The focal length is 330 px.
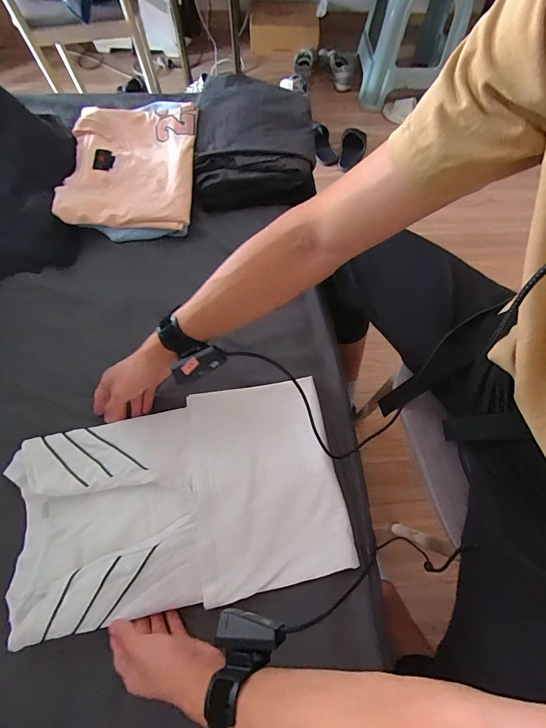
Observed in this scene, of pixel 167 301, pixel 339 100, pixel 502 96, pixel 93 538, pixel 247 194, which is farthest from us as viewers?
pixel 339 100

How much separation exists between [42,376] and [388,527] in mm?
861

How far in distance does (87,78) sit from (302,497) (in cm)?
218.3

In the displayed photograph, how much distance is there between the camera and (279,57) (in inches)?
63.06

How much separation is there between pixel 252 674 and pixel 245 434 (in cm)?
28.6

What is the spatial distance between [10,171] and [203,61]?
1529 millimetres

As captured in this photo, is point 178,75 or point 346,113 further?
point 178,75

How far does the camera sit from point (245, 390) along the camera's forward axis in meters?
0.577

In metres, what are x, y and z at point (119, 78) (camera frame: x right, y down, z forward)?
(-0.764, -1.429, 1.667)

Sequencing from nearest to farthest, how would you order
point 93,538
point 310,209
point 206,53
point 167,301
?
point 310,209 → point 93,538 → point 167,301 → point 206,53

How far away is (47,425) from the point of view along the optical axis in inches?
21.85

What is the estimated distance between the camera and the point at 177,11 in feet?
4.419

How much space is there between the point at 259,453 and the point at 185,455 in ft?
0.373

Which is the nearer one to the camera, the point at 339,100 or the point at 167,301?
the point at 167,301

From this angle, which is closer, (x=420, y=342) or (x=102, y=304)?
(x=420, y=342)

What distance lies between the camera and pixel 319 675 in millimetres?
304

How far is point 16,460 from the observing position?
521 millimetres

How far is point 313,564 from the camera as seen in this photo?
0.480 m

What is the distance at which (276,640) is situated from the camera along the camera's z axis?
1.147 ft

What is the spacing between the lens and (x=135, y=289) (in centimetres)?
61.3

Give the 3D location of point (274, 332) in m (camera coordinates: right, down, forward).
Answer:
(0.004, -0.059, 0.618)

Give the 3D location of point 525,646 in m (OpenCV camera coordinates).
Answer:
(0.289, 0.321, 0.378)

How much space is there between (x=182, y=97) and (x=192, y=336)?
2.398 ft
